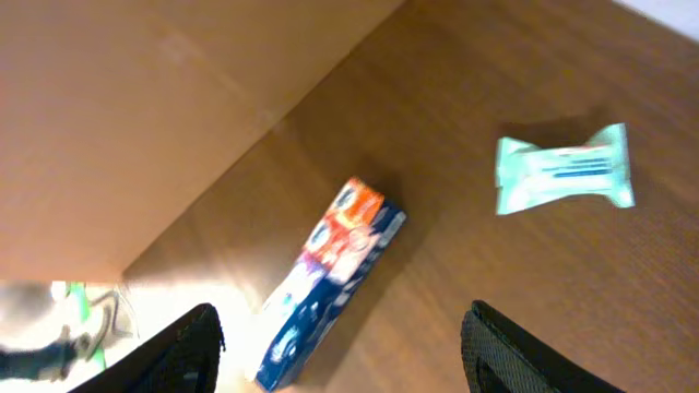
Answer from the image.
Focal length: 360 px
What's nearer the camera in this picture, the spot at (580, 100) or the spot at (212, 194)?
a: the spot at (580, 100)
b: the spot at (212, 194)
a
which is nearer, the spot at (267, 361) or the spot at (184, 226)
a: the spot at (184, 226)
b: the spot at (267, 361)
b
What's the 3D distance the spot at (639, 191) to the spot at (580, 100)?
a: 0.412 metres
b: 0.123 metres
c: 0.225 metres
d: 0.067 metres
b
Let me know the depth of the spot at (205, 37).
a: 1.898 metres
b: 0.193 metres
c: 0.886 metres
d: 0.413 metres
d
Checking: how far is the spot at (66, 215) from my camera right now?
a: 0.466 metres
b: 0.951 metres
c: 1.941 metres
a
